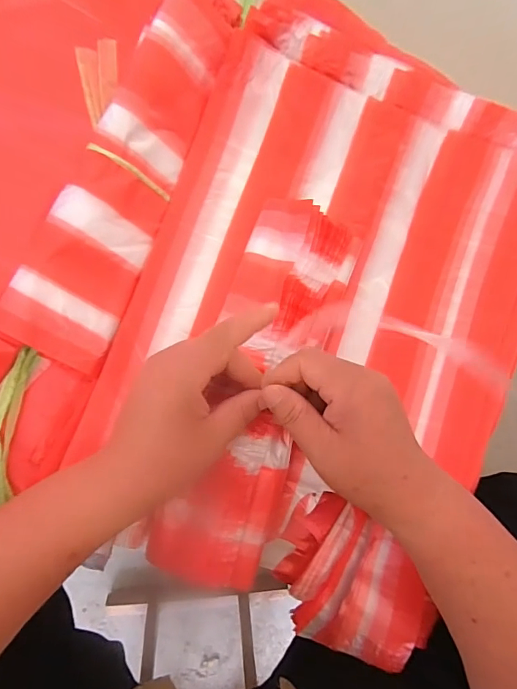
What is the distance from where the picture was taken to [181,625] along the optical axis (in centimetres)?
71.0

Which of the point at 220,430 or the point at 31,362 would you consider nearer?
the point at 220,430

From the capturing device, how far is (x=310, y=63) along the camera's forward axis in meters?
0.377

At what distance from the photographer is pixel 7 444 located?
1.084ft

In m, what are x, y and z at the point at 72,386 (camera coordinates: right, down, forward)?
(-0.154, 0.036, 0.348)

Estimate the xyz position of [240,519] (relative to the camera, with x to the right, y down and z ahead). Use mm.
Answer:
(-14, 135, 309)

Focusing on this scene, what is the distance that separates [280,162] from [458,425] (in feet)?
0.884

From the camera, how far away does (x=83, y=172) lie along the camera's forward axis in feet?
1.119

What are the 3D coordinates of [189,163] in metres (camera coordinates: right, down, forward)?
(-0.058, -0.149, 0.372)

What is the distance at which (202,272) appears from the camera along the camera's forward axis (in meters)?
0.359

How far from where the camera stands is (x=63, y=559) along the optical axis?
23.6 centimetres

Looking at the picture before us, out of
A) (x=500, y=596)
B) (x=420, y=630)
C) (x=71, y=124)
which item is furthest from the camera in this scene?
(x=71, y=124)

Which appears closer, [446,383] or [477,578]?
[477,578]

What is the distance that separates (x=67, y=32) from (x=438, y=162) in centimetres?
32.5

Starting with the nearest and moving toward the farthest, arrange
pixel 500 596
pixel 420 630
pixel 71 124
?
pixel 500 596 < pixel 420 630 < pixel 71 124

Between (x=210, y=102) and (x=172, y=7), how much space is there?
0.220 feet

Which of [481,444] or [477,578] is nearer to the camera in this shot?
[477,578]

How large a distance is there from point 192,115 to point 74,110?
3.71 inches

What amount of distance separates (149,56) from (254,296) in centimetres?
19.9

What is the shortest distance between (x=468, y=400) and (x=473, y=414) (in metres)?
0.012

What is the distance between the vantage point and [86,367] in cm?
33.1

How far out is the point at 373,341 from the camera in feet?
1.218

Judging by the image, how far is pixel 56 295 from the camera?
330mm
